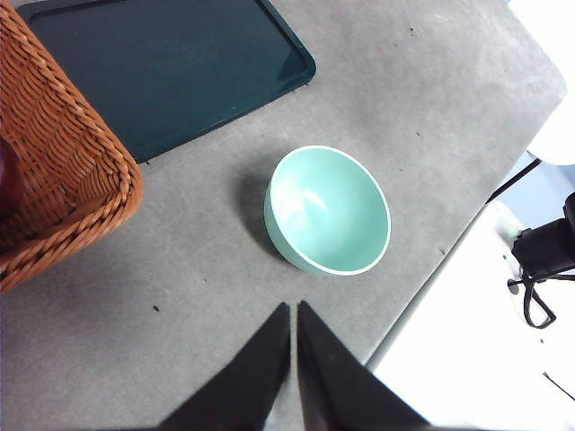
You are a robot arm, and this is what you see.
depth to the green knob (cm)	No green knob visible
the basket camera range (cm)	30
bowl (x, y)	(328, 211)
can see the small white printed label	No
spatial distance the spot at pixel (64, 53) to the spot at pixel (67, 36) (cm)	2
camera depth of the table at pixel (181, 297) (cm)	32
